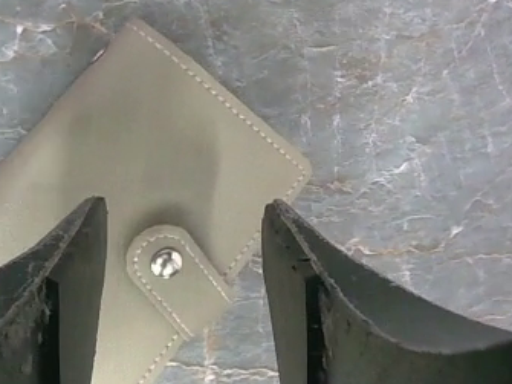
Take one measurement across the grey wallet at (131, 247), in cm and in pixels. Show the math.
Actual size ≈ 8.2 cm
Edges: (16, 149), (215, 318)
Apparent size = √((215 − 16)² + (318 − 149)²) = 261 px
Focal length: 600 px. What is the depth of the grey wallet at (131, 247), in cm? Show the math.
Distance = focal length × actual size / apparent size = 600 × 8.2 / 261 = 18.9 cm
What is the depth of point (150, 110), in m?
0.184
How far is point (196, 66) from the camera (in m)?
0.187
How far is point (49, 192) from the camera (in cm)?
18.1
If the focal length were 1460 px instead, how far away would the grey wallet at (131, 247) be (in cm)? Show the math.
Distance = focal length × actual size / apparent size = 1460 × 8.2 / 261 = 45.9 cm
